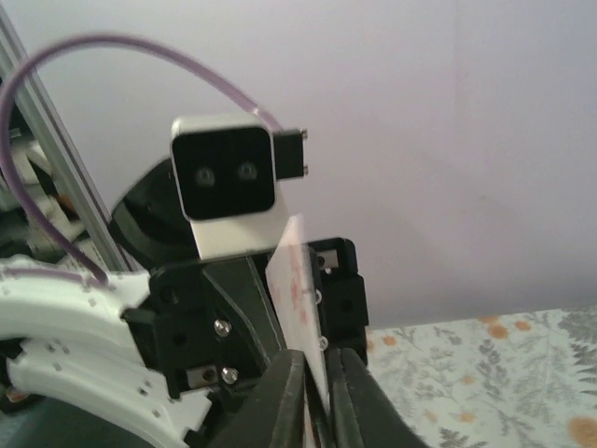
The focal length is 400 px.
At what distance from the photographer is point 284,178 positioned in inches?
7.23

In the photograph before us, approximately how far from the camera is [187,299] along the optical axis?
0.583 ft

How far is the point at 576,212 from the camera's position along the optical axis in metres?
0.572

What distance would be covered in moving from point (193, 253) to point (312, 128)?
0.353 meters

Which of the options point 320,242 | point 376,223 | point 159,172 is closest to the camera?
point 320,242

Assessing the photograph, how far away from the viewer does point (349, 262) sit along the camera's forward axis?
0.200m

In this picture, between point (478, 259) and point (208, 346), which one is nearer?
point (208, 346)

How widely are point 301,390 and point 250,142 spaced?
115mm

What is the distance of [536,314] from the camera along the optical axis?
0.608 meters

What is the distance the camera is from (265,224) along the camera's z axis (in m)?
0.184

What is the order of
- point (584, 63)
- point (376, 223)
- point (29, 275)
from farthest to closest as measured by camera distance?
point (376, 223) > point (584, 63) > point (29, 275)

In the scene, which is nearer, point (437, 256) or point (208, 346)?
point (208, 346)

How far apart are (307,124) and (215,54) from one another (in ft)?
0.489

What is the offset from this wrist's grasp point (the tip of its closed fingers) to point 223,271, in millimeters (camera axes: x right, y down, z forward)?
(-36, -16, 70)

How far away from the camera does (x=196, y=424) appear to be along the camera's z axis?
0.392 m

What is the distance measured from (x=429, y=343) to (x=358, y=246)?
18.5 cm

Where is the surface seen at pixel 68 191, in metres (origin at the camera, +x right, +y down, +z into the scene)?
(-0.354, -0.050, 0.629)

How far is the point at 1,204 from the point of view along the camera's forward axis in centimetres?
75.6

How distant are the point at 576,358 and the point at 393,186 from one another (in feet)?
1.129

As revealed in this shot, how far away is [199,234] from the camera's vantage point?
0.179 meters

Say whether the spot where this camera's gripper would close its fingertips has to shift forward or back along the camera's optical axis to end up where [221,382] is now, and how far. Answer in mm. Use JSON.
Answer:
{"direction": "forward", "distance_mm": 74}

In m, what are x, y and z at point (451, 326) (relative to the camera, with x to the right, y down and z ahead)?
(0.245, 0.164, 0.630)

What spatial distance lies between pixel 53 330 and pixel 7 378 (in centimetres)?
11.4

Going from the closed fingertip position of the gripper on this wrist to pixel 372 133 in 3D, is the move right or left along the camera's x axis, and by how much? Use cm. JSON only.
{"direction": "right", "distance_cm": 9.7}

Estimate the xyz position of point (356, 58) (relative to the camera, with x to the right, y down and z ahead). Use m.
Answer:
(0.075, -0.211, 0.508)

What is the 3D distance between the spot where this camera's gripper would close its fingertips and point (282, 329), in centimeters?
3.5
